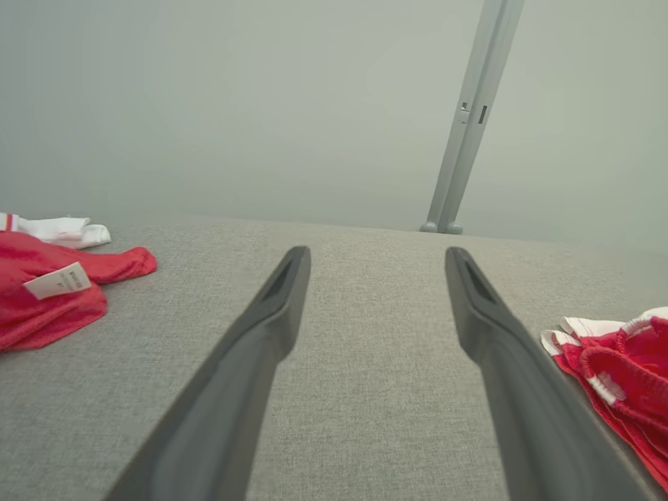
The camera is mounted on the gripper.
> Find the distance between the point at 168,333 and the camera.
24.9 cm
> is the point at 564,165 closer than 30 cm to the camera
no
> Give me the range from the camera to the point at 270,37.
56.1 cm
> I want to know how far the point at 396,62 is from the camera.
58.6 cm
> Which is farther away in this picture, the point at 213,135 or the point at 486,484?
the point at 213,135
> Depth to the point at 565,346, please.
25.5 cm
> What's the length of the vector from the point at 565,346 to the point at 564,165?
62.5 cm
